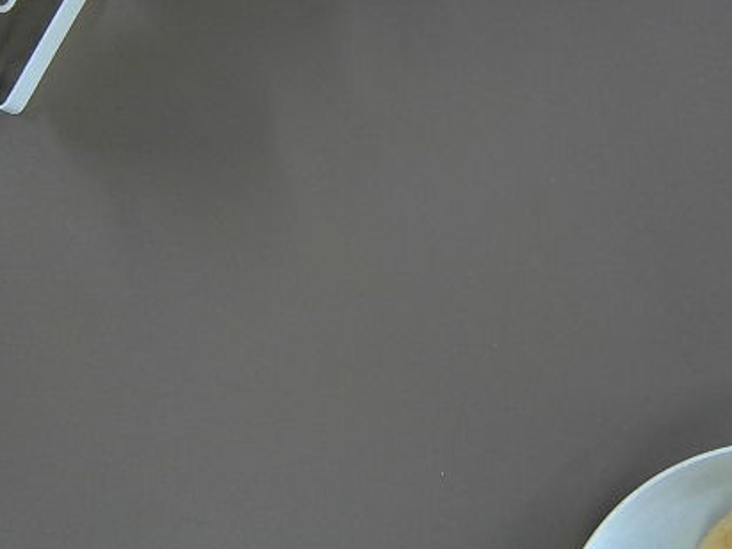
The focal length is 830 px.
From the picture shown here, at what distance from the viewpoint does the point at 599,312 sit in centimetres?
38.3

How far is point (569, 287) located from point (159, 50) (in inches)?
9.12

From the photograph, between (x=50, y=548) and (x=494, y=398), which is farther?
(x=50, y=548)

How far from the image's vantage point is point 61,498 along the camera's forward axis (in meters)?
0.420

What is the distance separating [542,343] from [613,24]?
15.6cm

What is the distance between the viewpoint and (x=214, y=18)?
41.1cm

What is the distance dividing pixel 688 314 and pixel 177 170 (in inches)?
10.03

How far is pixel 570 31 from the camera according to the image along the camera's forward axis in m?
0.385

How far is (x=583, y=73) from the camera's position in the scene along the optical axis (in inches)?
15.12

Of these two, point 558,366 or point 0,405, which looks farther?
point 0,405

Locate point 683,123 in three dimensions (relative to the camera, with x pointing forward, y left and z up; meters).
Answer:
(0.377, -0.150, 0.071)

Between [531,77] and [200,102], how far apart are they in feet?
0.533

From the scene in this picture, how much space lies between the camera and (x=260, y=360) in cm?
40.7

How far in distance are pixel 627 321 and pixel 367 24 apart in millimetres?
190

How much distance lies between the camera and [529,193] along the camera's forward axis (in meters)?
0.388

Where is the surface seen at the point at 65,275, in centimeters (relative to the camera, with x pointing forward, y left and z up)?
(42.1, 14.6, 0.0)

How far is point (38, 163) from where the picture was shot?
0.423 metres

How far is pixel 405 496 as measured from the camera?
397mm

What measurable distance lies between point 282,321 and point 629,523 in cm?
18.4

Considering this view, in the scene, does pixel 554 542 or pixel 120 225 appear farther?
pixel 120 225

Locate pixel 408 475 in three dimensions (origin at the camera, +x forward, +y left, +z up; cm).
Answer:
(39.6, -2.0, -9.4)
